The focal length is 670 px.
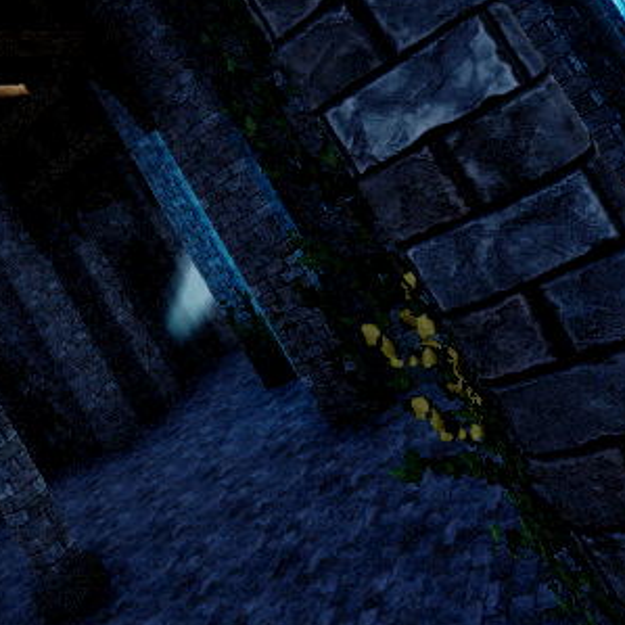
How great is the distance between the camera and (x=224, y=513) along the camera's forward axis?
31.9 ft

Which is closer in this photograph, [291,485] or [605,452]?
[605,452]

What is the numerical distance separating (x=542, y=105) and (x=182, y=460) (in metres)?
12.4

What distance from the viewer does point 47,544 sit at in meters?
8.86

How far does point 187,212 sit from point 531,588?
10054 millimetres

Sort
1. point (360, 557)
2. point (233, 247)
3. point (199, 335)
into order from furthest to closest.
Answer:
point (199, 335) > point (233, 247) > point (360, 557)

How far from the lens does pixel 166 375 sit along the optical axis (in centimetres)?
1886

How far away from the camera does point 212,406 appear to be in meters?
16.0

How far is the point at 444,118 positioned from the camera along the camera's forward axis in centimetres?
156

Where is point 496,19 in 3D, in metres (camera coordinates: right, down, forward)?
(0.40, -0.65, 1.50)

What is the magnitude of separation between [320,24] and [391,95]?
24 centimetres

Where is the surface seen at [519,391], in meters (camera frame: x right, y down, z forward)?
(0.47, 0.17, 1.76)

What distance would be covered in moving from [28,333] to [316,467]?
10.7 m

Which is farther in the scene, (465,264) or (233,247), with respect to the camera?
(233,247)

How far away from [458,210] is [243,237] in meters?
8.48

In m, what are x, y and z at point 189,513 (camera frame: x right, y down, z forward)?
(-1.91, 2.94, 10.41)

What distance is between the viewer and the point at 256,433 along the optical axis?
12.3 m

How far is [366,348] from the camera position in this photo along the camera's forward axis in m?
10.5

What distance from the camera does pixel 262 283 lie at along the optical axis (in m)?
10.1

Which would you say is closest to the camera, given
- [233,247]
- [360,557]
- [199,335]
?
[360,557]

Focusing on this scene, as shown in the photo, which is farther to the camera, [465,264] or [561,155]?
[465,264]

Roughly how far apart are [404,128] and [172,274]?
20244mm

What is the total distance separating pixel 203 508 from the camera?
10.3 meters
